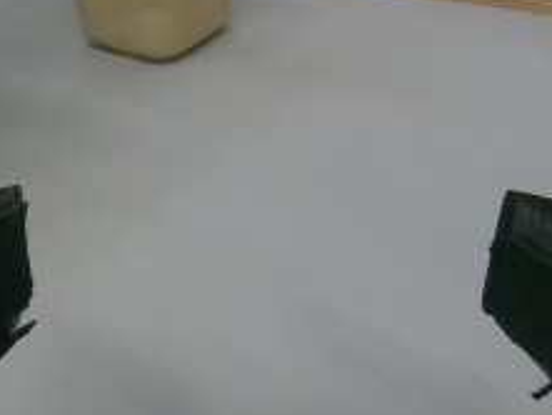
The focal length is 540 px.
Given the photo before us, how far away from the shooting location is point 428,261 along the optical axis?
0.213 meters

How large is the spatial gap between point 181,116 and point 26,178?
87 millimetres

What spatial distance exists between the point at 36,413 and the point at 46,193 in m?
0.108

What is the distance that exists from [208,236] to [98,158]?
0.078 m

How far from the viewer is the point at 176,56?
0.334 meters

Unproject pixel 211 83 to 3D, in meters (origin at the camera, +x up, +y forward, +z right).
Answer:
(0.072, 0.314, -0.039)

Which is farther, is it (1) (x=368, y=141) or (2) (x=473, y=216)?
(1) (x=368, y=141)

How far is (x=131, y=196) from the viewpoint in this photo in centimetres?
23.6

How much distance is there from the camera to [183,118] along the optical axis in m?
0.284

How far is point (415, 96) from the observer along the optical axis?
0.998 ft

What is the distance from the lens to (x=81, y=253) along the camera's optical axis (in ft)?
0.684

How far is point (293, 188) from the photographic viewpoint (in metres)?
0.242

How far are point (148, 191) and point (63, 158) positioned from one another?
52 mm

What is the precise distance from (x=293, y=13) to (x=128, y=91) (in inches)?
5.88

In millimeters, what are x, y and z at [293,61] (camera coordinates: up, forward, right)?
(90, 334, 10)

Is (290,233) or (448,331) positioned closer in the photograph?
(448,331)

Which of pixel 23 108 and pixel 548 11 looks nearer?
pixel 23 108

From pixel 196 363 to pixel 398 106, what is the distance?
0.183m

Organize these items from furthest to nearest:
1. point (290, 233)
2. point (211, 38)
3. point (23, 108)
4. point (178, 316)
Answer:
point (211, 38) > point (23, 108) > point (290, 233) > point (178, 316)

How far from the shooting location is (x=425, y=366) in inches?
7.07

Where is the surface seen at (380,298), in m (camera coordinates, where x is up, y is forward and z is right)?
(-0.032, 0.199, 0.036)

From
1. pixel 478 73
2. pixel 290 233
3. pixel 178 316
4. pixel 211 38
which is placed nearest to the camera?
pixel 178 316

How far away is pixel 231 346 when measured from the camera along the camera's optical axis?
0.181 metres
